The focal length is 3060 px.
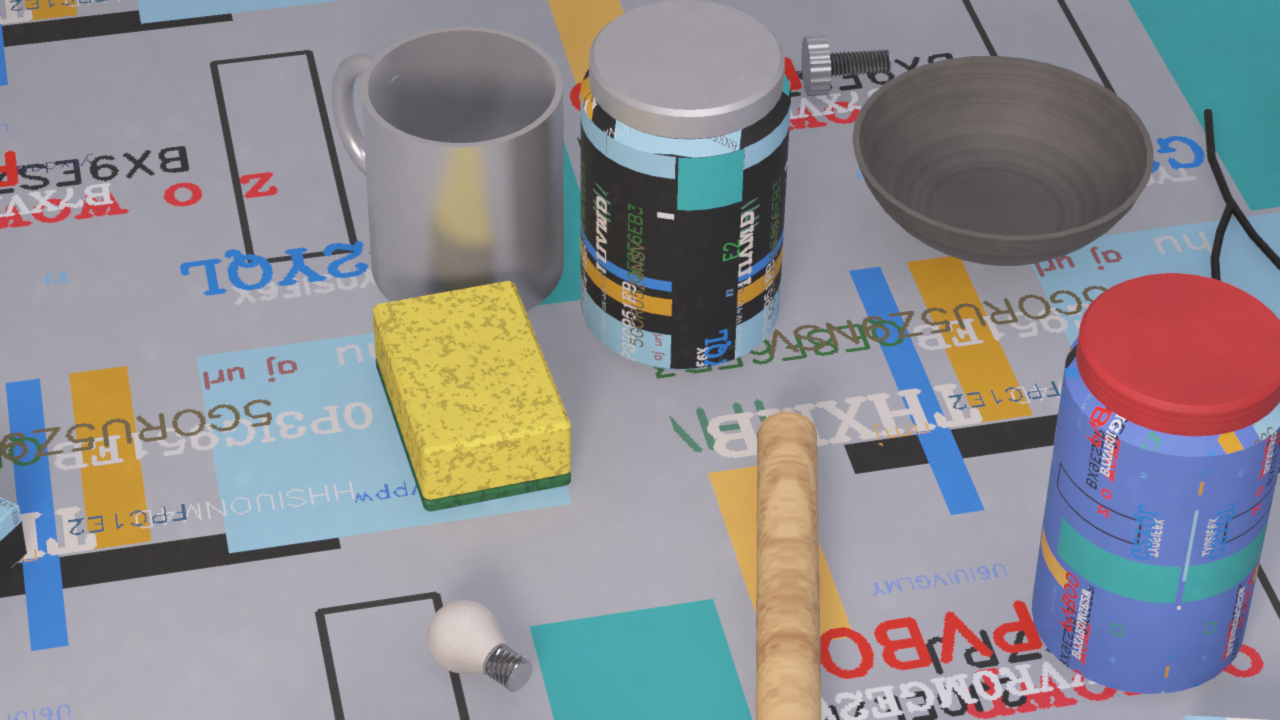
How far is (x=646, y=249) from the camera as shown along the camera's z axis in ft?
4.191

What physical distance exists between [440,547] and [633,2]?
39.3cm

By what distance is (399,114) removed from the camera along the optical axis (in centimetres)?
135.7

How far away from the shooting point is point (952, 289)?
53.90 inches

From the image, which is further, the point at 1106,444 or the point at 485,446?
the point at 485,446

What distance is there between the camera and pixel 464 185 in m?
1.294

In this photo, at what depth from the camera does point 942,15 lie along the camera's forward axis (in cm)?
152.7

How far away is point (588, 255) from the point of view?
4.299 feet

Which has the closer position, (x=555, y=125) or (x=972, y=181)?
(x=555, y=125)

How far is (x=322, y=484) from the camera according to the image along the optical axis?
4.169 ft

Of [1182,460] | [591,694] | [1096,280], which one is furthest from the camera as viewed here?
[1096,280]

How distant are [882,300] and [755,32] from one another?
154 mm

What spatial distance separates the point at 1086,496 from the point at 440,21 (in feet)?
1.693

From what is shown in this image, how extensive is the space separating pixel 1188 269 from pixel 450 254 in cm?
33.5

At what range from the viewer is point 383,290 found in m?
1.359

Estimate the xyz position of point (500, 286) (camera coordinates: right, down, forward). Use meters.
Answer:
(-0.060, -0.032, 1.312)

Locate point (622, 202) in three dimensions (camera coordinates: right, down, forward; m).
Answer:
(-0.007, -0.065, 1.268)
